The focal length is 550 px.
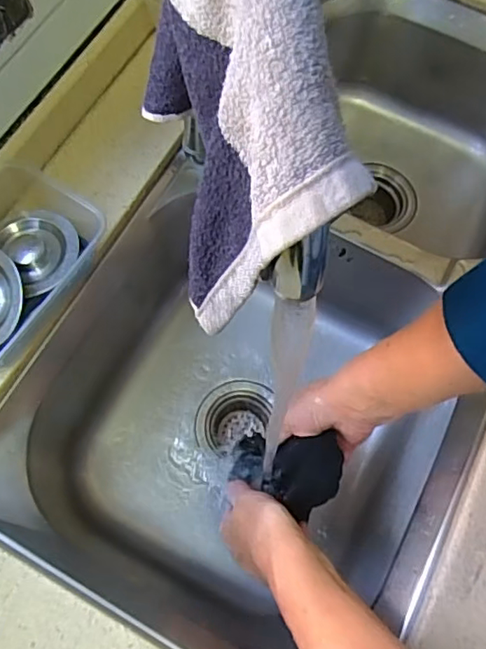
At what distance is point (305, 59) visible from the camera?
186mm

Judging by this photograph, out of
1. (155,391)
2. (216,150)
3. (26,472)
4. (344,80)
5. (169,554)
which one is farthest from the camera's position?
(344,80)

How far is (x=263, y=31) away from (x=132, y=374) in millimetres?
520

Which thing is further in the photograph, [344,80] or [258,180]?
[344,80]

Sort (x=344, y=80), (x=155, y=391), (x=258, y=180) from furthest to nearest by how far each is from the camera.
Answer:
(x=344, y=80) > (x=155, y=391) > (x=258, y=180)

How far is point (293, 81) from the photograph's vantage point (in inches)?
7.35

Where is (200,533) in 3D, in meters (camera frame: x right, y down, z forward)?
(-0.048, 0.230, 0.614)

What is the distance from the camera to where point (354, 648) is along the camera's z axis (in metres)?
0.322

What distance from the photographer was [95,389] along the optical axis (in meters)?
0.641

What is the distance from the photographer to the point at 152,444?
2.113ft

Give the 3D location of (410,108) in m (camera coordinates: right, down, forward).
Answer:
(0.230, -0.299, 0.772)

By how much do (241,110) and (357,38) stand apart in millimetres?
593

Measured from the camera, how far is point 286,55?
0.185 metres

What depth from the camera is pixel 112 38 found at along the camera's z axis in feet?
1.750

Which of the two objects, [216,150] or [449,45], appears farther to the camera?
[449,45]

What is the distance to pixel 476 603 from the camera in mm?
421

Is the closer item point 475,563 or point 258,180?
point 258,180

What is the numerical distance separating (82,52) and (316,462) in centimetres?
42.6

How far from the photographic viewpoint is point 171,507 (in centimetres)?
62.1

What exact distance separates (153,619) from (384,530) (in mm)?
299

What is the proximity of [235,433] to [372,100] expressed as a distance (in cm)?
49.3

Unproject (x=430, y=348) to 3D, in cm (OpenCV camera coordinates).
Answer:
(12.9, 1.7, 39.0)

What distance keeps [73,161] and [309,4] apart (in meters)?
0.388
